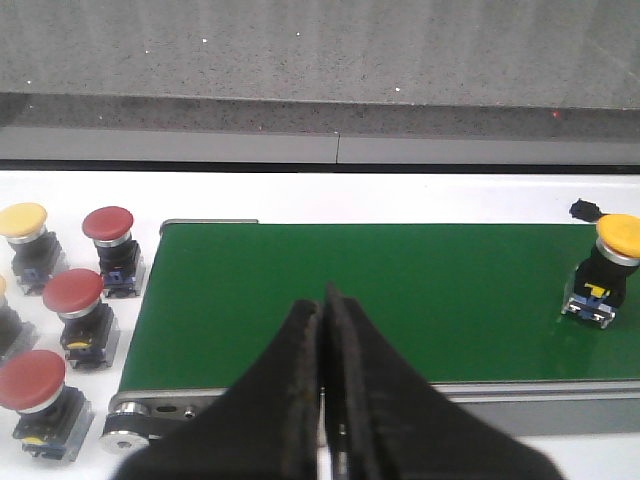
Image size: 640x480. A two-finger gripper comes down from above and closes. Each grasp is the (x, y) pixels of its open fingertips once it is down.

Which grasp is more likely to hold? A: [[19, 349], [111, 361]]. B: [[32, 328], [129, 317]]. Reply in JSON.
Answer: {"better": "B", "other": "slips"}

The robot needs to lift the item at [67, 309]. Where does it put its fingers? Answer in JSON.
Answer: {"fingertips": [[39, 334], [125, 297]]}

